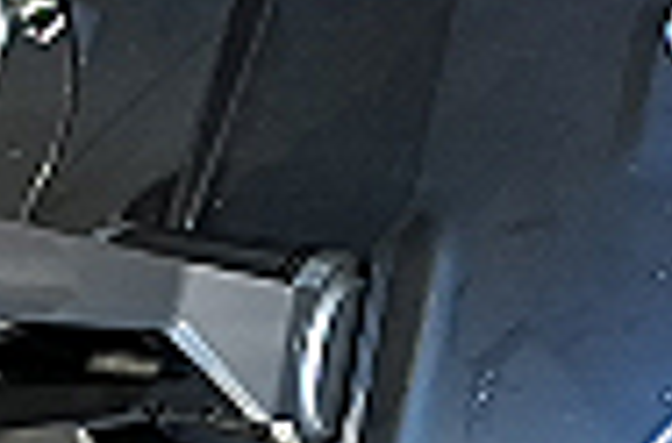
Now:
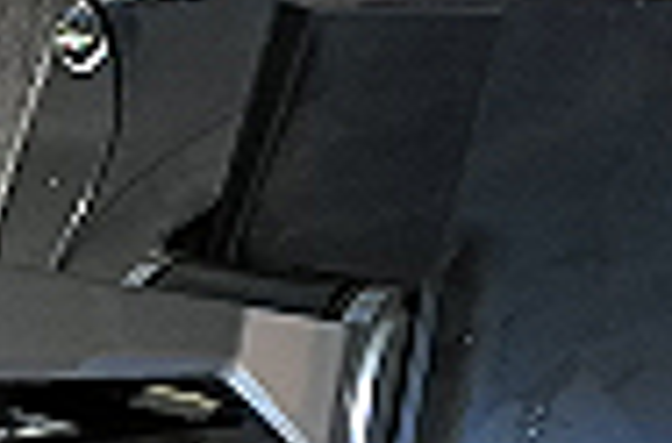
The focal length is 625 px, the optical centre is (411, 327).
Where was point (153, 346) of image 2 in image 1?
moved
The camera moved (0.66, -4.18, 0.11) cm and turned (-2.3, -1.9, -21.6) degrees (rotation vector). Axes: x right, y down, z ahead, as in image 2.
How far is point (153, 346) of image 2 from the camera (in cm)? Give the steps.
In image 1: it moved, so can't triangulate
Depth by eye ≈ 22.4 cm
